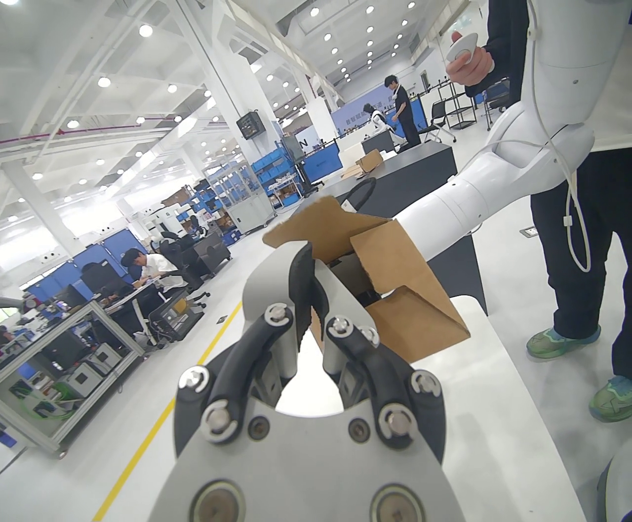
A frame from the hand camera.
**Give the depth of the carton at column 405, row 278 relative to the camera. Round it. Write numbers in words.**
Fifteen centimetres

**From the camera, how far is the spot at pixel column 63, row 371? Round it. Write numbers in words.**
Two hundred thirty-one centimetres

**Tell me if the spot at pixel column 92, row 178 is farther away than the spot at pixel column 86, row 433.**
Yes

**Not the pixel distance, the real one: how far is the carton at column 405, row 278 from the spot at pixel column 92, row 178? Round it. Write numbers in words.**
Seven hundred eighty-seven centimetres

**Could you estimate how far the spot at pixel column 148, row 198 is from the camera? Round it. Write numbers in words.**
Six hundred eight centimetres

**Distance from camera: which is greater, the spot at pixel column 170, row 340 or the spot at pixel column 322, row 214?**
The spot at pixel column 170, row 340

